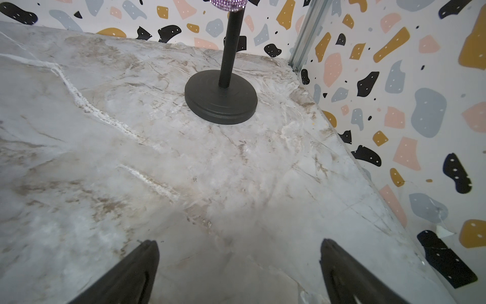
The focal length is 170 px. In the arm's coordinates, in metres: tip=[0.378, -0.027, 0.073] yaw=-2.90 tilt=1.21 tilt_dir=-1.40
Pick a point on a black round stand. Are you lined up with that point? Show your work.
Black round stand: at (221, 100)
Where the gripper would land if lowered straight down: (227, 270)
Error right in the picture: about -0.022 m
Error up in the picture: about 0.184 m
Picture right, in the arm's axes = (cos(yaw), sin(yaw)) = (cos(-2.90), sin(-2.90)) = (-0.971, -0.239)
Picture up, in the arm's axes = (-sin(yaw), cos(yaw)) = (0.239, -0.971)
Move = error right * picture right + error up * picture up = -0.022 * (-0.971, -0.239) + 0.184 * (0.239, -0.971) = (0.065, -0.173) m
Target = tip + move = (0.378, -0.027) + (0.065, -0.173) = (0.443, -0.200) m
Length of the move = sqrt(0.065^2 + (-0.173)^2) = 0.185 m
Lined up (within 0.02 m)? 0.185 >= 0.02, so no
